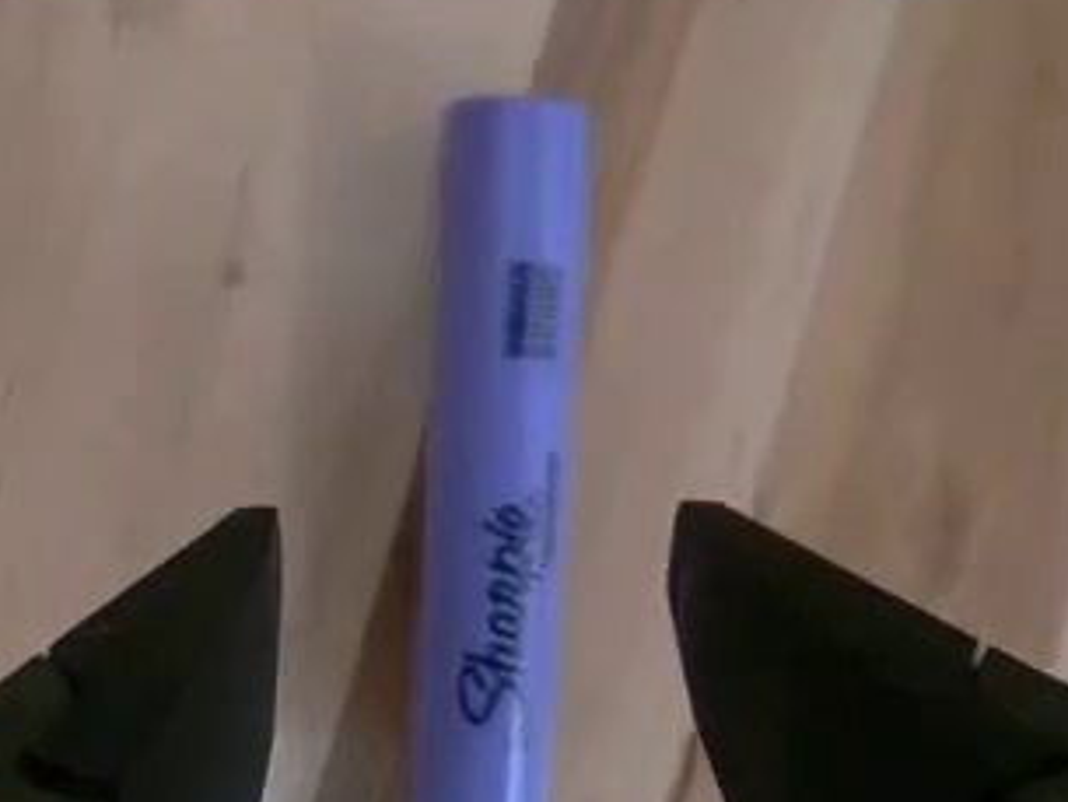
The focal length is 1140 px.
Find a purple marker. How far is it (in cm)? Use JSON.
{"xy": [512, 173], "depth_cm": 13.5}
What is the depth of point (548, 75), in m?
0.152
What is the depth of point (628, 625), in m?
0.149
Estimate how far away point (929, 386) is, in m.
0.150
